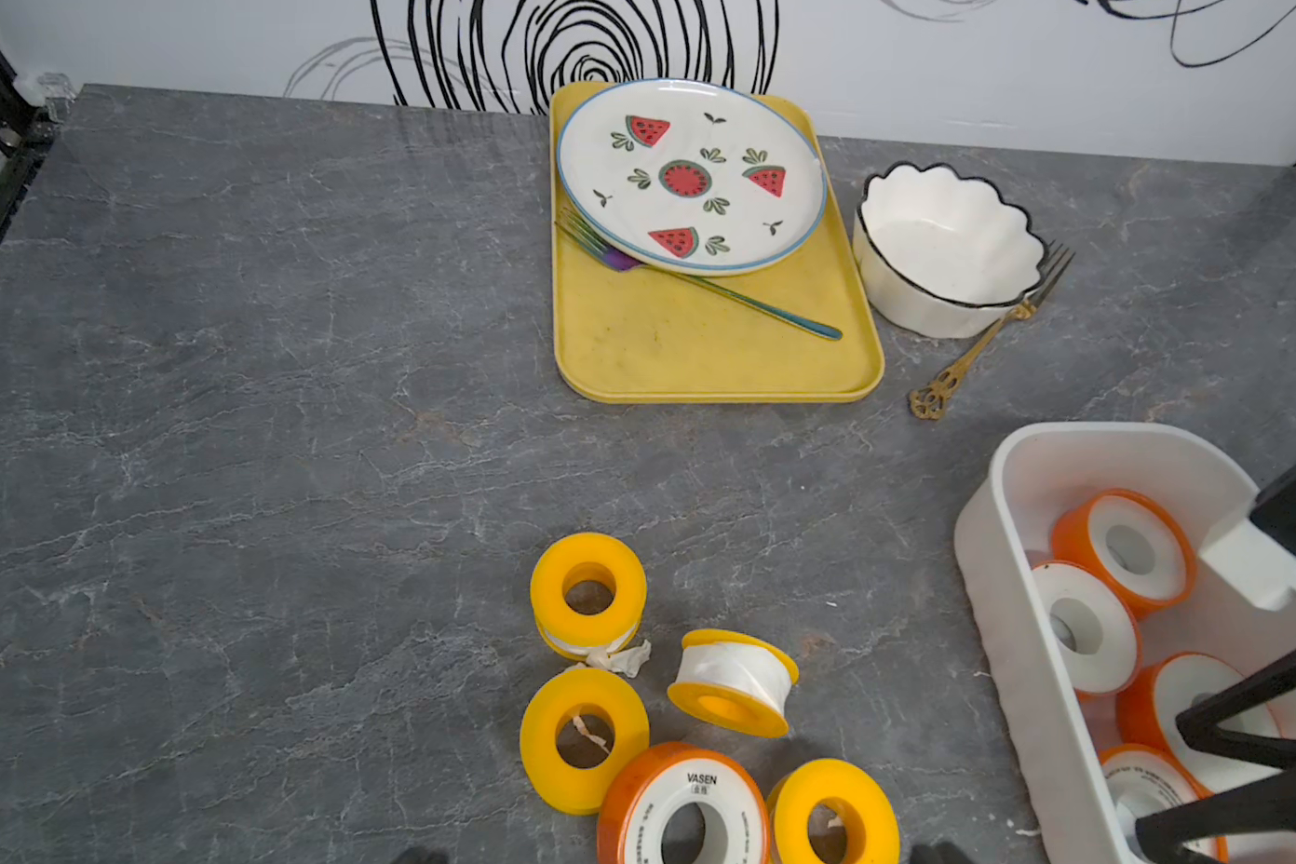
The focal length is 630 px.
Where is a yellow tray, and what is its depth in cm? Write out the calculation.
Location: (648, 338)
Endpoints: (554, 331), (864, 296)
Apparent size = sqrt((864 - 554)^2 + (331 - 296)^2) = 312 px
Physical size: about 22.5 cm
Depth = focal length * physical size / apparent size = 630 * 22.5 / 312 = 45.4 cm
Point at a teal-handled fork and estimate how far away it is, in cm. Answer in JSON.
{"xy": [573, 225], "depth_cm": 45.1}
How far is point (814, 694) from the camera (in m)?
0.330
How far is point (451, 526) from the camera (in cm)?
34.5
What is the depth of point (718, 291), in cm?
44.4
